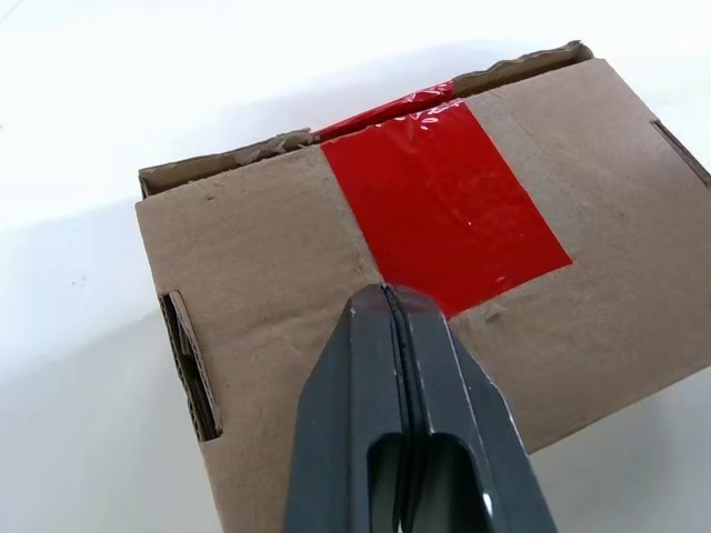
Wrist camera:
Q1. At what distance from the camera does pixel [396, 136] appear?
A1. Close to 12 cm.

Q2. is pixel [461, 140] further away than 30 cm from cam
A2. no

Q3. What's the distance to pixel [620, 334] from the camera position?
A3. It's roughly 10 cm from the lens.

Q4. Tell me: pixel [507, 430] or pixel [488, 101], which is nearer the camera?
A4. That would be pixel [507, 430].

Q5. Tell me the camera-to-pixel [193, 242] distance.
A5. It's about 11 cm away.

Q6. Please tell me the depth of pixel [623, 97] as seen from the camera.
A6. The camera is 13 cm from pixel [623, 97].

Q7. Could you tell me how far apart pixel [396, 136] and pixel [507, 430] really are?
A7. 9 cm

